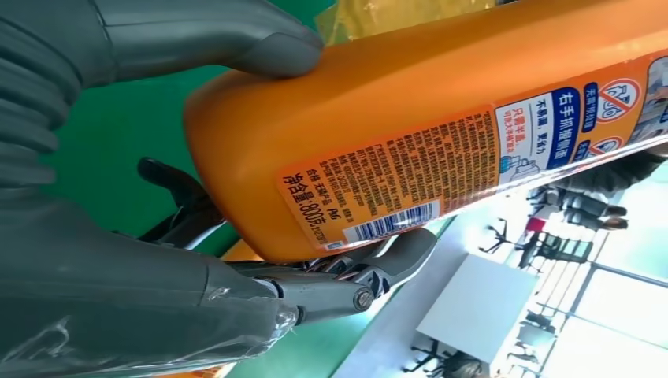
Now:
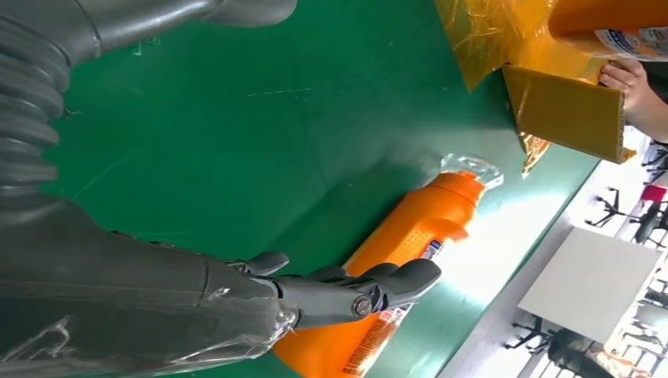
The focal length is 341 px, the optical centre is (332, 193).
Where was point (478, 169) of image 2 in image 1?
hidden
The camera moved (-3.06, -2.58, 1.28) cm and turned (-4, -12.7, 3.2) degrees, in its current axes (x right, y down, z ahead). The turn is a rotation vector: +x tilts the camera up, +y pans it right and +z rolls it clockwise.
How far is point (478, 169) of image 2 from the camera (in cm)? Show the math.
In image 1: hidden, so can't triangulate
Estimated depth ≈ 30.4 cm
